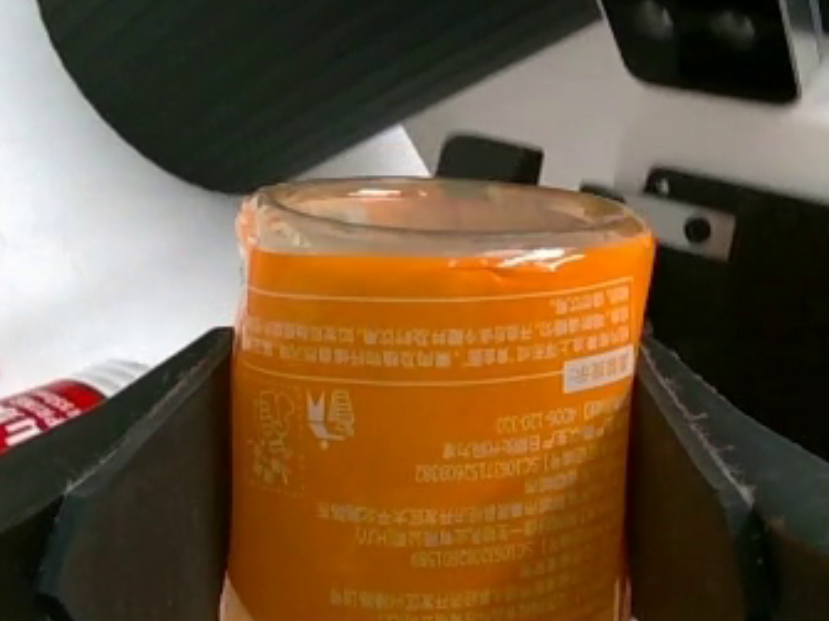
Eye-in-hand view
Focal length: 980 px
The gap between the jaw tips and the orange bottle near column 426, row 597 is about 4.5 cm.
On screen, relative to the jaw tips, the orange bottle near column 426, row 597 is lower.
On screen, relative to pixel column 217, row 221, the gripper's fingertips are lower.
